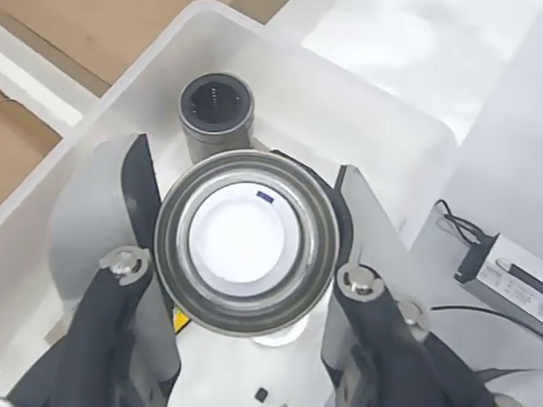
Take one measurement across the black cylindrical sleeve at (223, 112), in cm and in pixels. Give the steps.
Actual size ≈ 4.9 cm
Endpoints: (181, 123), (254, 105)
Size in the image = sqrt((254 - 181)^2 + (123 - 105)^2) = 75 px
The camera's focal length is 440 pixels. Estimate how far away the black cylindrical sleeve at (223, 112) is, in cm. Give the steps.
Distance = focal length * actual size / size in the image = 440 * 4.9 / 75 = 28.7 cm
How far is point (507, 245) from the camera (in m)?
0.980
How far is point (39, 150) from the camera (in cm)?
35.4
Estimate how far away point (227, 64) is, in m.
0.340
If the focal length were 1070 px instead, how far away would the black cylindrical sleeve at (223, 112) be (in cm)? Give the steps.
Distance = focal length * actual size / size in the image = 1070 * 4.9 / 75 = 69.9 cm
